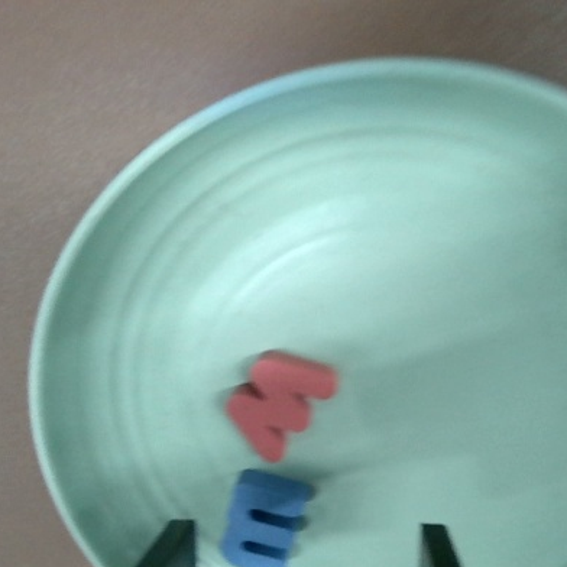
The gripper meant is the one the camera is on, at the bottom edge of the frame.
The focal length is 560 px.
Measured against the claw, the green plate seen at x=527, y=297 lies right.
Relative to the camera, the green plate sits at a depth of 0.16 metres.
The tool-frame vertical offset from the gripper line to the green plate comes out to 0.08 metres up.
